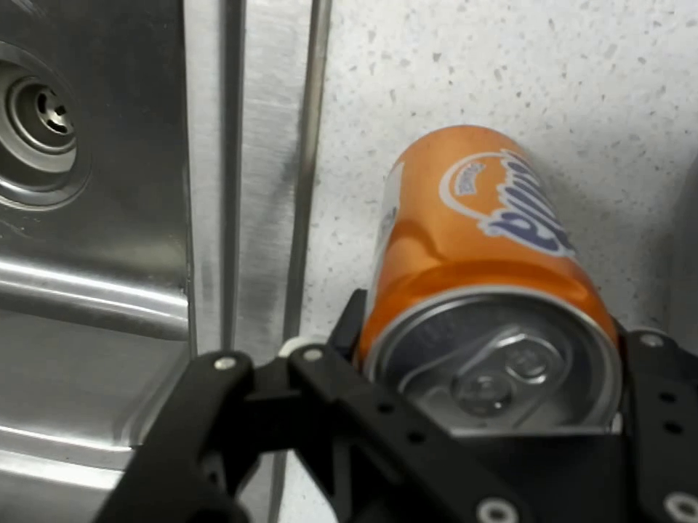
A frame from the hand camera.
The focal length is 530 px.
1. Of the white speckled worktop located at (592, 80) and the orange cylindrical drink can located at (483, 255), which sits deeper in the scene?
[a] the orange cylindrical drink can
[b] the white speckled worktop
b
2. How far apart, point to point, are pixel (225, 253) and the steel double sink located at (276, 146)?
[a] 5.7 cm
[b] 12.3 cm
a
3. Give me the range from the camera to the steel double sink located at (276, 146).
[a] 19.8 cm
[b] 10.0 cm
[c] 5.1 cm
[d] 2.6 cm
a
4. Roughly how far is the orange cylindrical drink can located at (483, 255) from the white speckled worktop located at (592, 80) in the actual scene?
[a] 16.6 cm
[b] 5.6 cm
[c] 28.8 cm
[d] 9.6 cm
d
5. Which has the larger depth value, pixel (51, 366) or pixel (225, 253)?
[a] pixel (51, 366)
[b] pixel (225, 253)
a
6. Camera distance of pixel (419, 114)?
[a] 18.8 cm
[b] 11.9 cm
a
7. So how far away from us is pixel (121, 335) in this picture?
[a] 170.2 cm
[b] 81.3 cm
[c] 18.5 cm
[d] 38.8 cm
d
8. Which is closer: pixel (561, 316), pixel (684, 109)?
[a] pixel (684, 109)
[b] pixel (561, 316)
b
